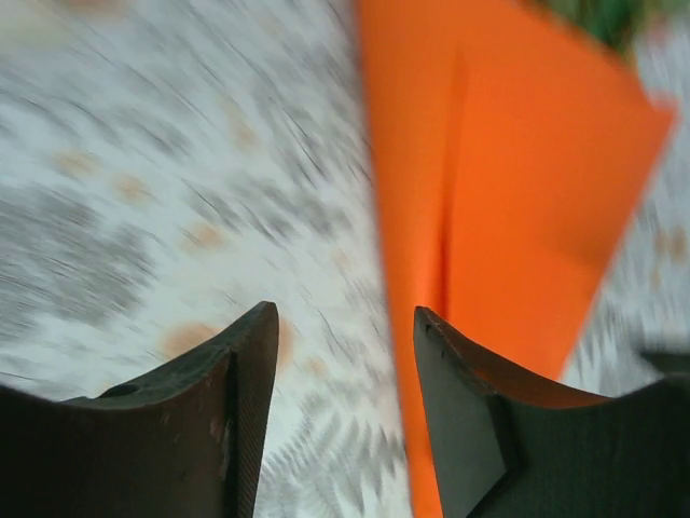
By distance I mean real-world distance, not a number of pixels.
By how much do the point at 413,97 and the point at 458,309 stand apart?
0.142 m

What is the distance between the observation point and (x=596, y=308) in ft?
1.421

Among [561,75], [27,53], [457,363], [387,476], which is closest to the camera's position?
[457,363]

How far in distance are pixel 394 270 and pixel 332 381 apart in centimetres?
9.0

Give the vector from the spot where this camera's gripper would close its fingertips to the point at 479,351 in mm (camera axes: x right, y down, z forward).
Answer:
(31, 3, -51)

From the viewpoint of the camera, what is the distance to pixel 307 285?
28.2 cm

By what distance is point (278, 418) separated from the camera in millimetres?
286

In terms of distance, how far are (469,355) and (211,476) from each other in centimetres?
5.9

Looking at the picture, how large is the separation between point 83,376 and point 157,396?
19.8 cm

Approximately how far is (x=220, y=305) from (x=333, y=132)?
5.21 inches

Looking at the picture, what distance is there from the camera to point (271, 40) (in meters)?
0.250

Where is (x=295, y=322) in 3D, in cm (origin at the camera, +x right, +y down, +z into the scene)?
(-3.0, 4.1, 28.2)

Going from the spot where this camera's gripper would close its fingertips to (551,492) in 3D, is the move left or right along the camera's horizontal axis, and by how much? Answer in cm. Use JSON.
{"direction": "right", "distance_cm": 2.7}

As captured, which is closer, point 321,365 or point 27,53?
point 27,53

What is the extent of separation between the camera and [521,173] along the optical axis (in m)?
0.292

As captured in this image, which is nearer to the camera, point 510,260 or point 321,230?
point 321,230

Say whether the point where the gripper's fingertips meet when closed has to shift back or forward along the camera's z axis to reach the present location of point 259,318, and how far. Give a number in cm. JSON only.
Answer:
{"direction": "back", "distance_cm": 2.3}

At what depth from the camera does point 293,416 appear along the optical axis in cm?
29.1

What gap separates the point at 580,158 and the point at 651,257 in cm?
23.9

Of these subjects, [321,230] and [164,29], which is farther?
[321,230]

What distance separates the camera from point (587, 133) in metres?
0.312

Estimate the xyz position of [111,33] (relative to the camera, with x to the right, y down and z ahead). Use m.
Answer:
(-0.117, -0.115, 0.214)

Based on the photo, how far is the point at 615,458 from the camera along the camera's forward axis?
0.043m

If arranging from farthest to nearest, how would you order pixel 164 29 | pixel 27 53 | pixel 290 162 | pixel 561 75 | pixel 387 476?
pixel 387 476
pixel 561 75
pixel 290 162
pixel 164 29
pixel 27 53

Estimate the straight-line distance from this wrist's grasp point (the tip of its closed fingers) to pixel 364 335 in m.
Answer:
0.164

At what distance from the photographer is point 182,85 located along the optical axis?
23.2cm

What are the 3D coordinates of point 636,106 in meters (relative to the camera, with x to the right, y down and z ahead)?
(0.231, -0.120, 0.327)
